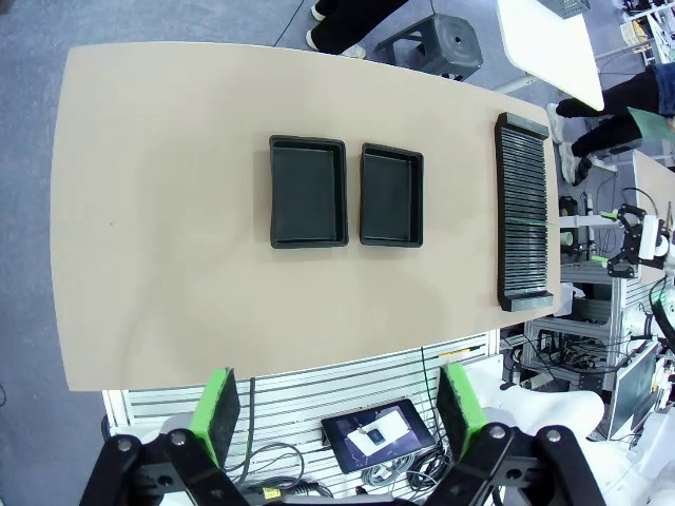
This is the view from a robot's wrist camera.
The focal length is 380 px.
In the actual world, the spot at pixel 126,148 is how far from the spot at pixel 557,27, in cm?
139.2
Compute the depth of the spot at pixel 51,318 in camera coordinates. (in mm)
1150
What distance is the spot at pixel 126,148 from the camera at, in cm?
53.3
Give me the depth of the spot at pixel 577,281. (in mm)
1865
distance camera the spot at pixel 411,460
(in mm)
936
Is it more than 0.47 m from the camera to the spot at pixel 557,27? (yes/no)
yes
